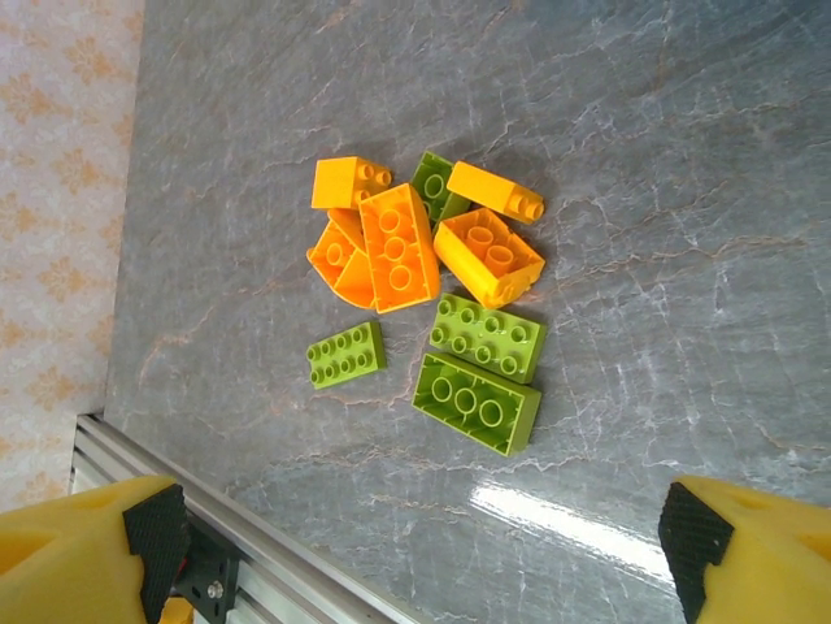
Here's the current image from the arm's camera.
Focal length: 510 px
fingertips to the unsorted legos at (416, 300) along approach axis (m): 0.164
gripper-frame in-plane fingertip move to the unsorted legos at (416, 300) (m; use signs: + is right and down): -0.003, 0.037
